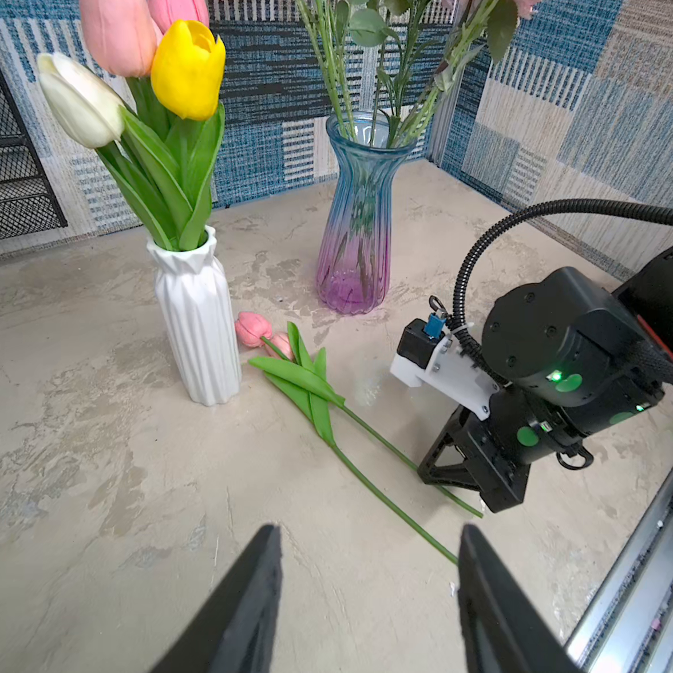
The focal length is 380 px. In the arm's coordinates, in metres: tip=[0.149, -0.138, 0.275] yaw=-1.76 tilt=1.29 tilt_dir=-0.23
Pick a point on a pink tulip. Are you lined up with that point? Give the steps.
Pink tulip: pixel (118, 26)
Where the gripper would land if it went straight down: below the image
Offset right in the image ≈ -0.133 m
Offset up in the image ≈ 0.198 m
Image right, in the arm's axes = (cos(yaw), sin(yaw)) = (cos(-1.76), sin(-1.76)) = (-0.188, -0.982)
Image up, in the arm's axes = (-sin(yaw), cos(yaw)) = (0.982, -0.188)
Move = offset right · image right + offset up · image up = -0.133 · (-0.188, -0.982) + 0.198 · (0.982, -0.188) = (0.219, 0.093) m
Goal = tip + move = (0.149, -0.138) + (0.219, 0.093) = (0.368, -0.045) m
Distance to move = √(0.219² + 0.093²) = 0.238 m
Lined up (within 0.02 m)? 0.238 ≥ 0.02, so no
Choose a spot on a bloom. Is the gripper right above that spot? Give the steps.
Bloom: pixel (83, 102)
Where the gripper would land if it went straight down: below the image
Offset right in the image ≈ -0.149 m
Offset up in the image ≈ 0.179 m
Image right, in the arm's axes = (cos(yaw), sin(yaw)) = (cos(-1.76), sin(-1.76)) = (-0.188, -0.982)
Image up, in the arm's axes = (-sin(yaw), cos(yaw)) = (0.982, -0.188)
Move = offset right · image right + offset up · image up = -0.149 · (-0.188, -0.982) + 0.179 · (0.982, -0.188) = (0.204, 0.113) m
Goal = tip + move = (0.149, -0.138) + (0.204, 0.113) = (0.353, -0.025) m
Distance to move = √(0.204² + 0.113²) = 0.233 m
Lined up (within 0.02 m)? 0.233 ≥ 0.02, so no
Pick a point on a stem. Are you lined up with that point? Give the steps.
Stem: pixel (339, 452)
Where the gripper would land if it went straight down: below the image
Offset right in the image ≈ -0.004 m
Offset up in the image ≈ 0.170 m
Image right, in the arm's axes = (cos(yaw), sin(yaw)) = (cos(-1.76), sin(-1.76)) = (-0.188, -0.982)
Image up, in the arm's axes = (-sin(yaw), cos(yaw)) = (0.982, -0.188)
Move = offset right · image right + offset up · image up = -0.004 · (-0.188, -0.982) + 0.170 · (0.982, -0.188) = (0.168, -0.028) m
Goal = tip + move = (0.149, -0.138) + (0.168, -0.028) = (0.317, -0.166) m
Distance to move = √(0.168² + (-0.028)²) = 0.170 m
Lined up (within 0.02 m)? 0.170 ≥ 0.02, so no
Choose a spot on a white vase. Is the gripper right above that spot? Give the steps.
White vase: pixel (190, 281)
Where the gripper would land if it went straight down: below the image
Offset right in the image ≈ -0.135 m
Offset up in the image ≈ 0.216 m
Image right, in the arm's axes = (cos(yaw), sin(yaw)) = (cos(-1.76), sin(-1.76)) = (-0.188, -0.982)
Image up, in the arm's axes = (-sin(yaw), cos(yaw)) = (0.982, -0.188)
Move = offset right · image right + offset up · image up = -0.135 · (-0.188, -0.982) + 0.216 · (0.982, -0.188) = (0.237, 0.092) m
Goal = tip + move = (0.149, -0.138) + (0.237, 0.092) = (0.386, -0.046) m
Distance to move = √(0.237² + 0.092²) = 0.254 m
Lined up (within 0.02 m)? 0.254 ≥ 0.02, so no
